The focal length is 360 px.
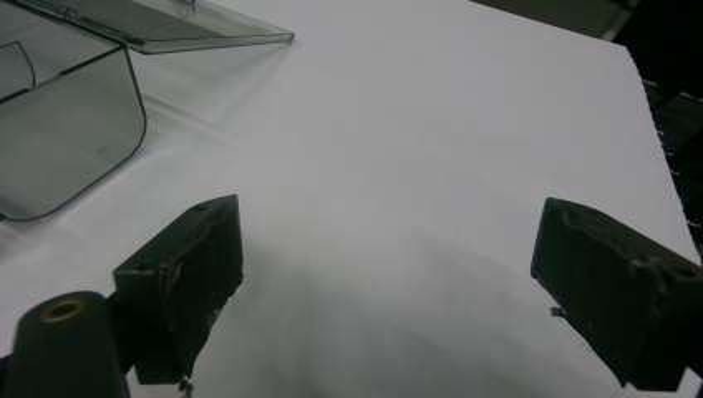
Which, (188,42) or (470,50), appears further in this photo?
(470,50)

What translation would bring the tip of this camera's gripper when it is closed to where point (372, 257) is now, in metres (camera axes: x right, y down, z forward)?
(0.000, 0.017, 0.029)

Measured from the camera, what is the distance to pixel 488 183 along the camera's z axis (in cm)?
18.1

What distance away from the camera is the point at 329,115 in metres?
0.195

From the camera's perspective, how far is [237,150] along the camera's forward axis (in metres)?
0.167

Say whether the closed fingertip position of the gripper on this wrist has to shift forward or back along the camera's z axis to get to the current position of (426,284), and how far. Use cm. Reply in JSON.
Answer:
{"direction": "forward", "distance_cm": 2.5}

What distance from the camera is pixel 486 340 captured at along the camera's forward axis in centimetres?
12.6

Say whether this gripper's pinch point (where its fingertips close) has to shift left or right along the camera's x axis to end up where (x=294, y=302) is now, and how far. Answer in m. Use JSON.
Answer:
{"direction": "left", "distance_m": 0.028}

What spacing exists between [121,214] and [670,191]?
10.86 inches

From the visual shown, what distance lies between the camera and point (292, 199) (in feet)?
0.503

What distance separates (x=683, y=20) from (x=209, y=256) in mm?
1519

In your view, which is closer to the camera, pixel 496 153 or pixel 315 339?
pixel 315 339

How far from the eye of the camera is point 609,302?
0.071m

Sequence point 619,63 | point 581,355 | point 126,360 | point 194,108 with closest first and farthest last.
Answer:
1. point 126,360
2. point 581,355
3. point 194,108
4. point 619,63

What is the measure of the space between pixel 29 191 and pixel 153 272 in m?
0.097

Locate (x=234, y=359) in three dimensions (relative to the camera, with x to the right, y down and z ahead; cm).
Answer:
(-3.5, 4.9, 10.9)

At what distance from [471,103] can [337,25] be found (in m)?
0.119

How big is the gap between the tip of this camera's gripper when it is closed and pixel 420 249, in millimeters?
43

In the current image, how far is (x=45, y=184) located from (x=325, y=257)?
0.331 ft

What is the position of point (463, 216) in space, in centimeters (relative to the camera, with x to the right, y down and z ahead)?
(5.1, 0.8, 16.3)

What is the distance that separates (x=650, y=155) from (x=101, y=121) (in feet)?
0.965

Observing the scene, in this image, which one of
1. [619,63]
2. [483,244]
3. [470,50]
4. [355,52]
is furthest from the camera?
[619,63]

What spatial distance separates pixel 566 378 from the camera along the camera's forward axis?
12.2 cm

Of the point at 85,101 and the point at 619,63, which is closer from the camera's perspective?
the point at 85,101

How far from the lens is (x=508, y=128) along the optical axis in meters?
0.217

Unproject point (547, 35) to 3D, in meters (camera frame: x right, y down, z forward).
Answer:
(0.181, -0.150, 0.328)

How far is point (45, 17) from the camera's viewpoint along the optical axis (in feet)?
0.447
